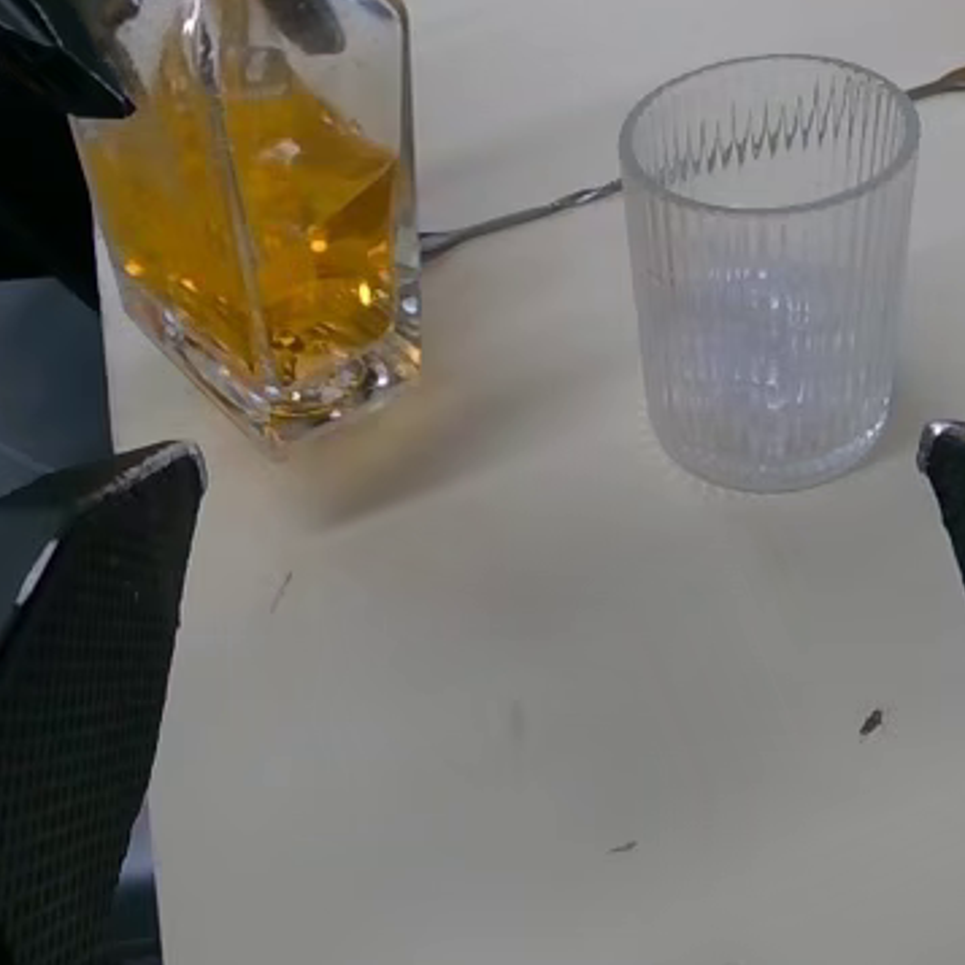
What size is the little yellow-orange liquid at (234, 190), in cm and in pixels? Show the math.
True span ~ 8.6 cm
Opposite edges: (145, 104), (385, 334)
Span in pixels = sqrt((385 - 145)**2 + (334 - 104)**2) = 332 px
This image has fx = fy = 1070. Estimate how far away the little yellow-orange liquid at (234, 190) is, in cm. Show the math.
Distance from the camera = focal length * true span / span in pixels = 1070 * 8.6 / 332 = 27.7 cm
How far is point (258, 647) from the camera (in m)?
0.277
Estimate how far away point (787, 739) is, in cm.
23.4
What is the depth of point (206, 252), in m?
0.264
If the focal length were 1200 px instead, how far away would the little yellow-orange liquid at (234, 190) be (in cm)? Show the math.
Distance from the camera = focal length * true span / span in pixels = 1200 * 8.6 / 332 = 31.1 cm
